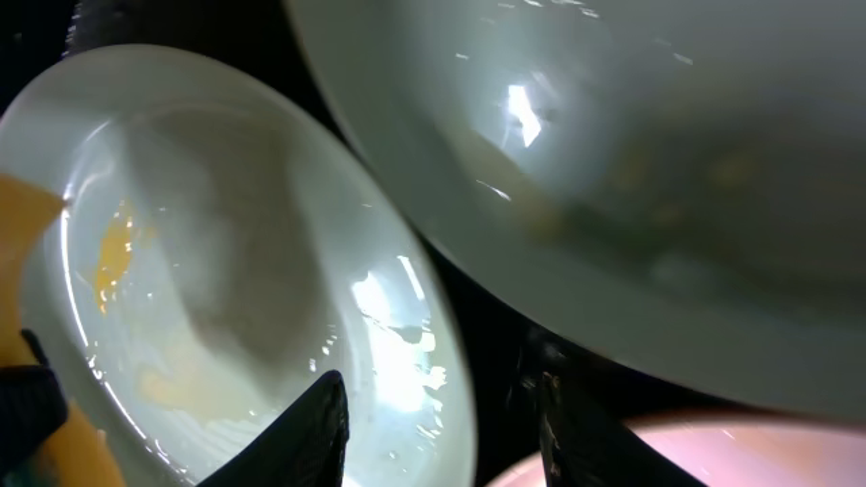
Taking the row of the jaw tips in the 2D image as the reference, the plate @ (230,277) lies above it.
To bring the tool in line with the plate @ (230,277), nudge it left.
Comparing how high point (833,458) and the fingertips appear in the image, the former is lower.
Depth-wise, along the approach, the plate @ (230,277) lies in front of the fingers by 2.1 in.
